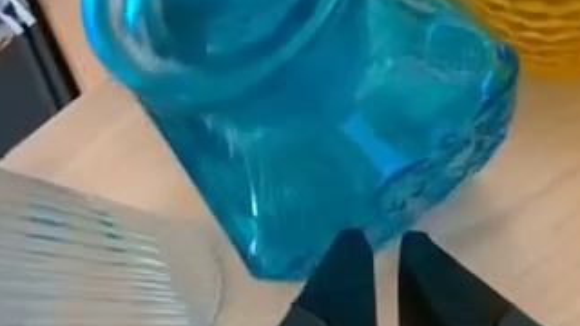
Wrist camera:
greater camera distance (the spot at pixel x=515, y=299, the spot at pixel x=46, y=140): The spot at pixel x=46, y=140
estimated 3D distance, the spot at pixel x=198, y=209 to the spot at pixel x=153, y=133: 1.6 inches
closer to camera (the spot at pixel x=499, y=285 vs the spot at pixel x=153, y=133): The spot at pixel x=499, y=285
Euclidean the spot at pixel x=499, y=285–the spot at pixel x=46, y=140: 7.7 inches
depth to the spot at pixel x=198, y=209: 9.1 inches
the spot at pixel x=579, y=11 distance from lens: 5.5 inches
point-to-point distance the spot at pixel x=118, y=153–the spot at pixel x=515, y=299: 6.4 inches
